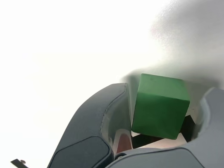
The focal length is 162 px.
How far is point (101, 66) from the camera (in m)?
0.159
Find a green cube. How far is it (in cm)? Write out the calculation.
Pixel: (160, 105)
Edge pixels: (135, 102), (187, 111)
Apparent span = √((187 − 135)² + (111 − 102)²) = 53 px
Actual span ≈ 3.8 cm
Depth = focal length × actual span ÷ apparent span = 162 × 3.8 ÷ 53 = 11.6 cm
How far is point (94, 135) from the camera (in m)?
0.076
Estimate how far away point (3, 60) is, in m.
0.173
